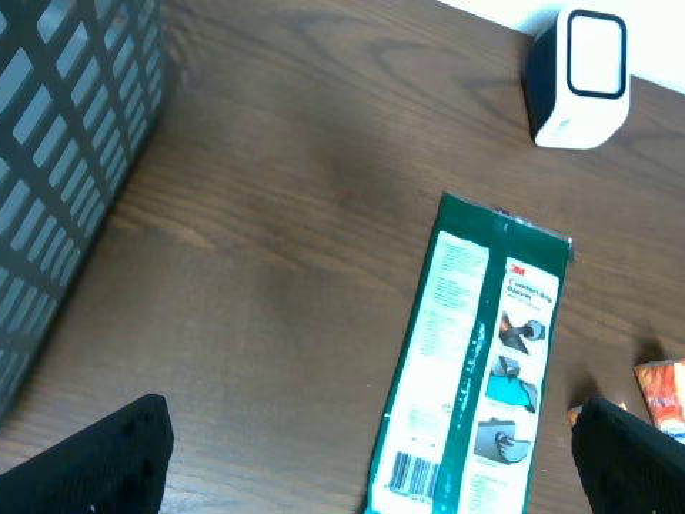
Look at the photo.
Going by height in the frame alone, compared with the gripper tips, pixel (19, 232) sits higher.
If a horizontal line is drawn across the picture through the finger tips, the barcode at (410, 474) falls below it.
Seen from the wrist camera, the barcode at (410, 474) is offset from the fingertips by 3.1 cm right.
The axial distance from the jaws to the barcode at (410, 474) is 18.1 cm.
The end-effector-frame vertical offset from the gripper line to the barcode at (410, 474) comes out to 24.0 cm down.
